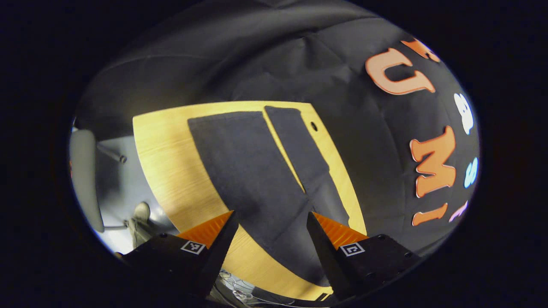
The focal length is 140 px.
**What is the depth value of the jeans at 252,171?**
about 305 millimeters

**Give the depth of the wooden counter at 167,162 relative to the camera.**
about 183 millimeters

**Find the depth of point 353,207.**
about 689 millimeters

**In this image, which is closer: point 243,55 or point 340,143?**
point 243,55

